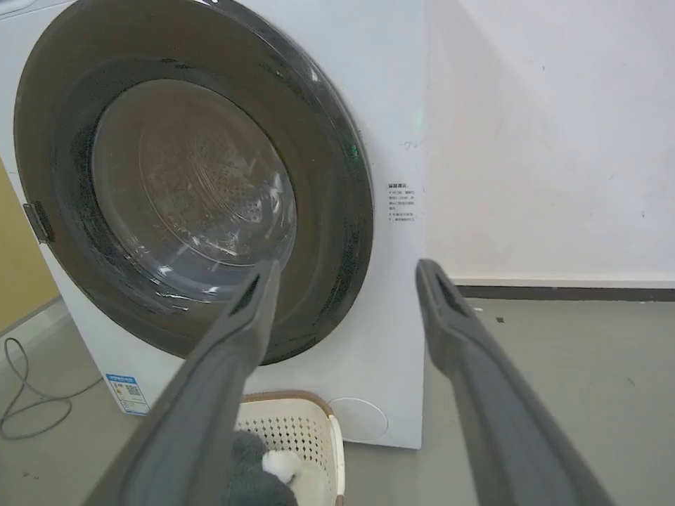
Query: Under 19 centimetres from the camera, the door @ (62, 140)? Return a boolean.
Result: False
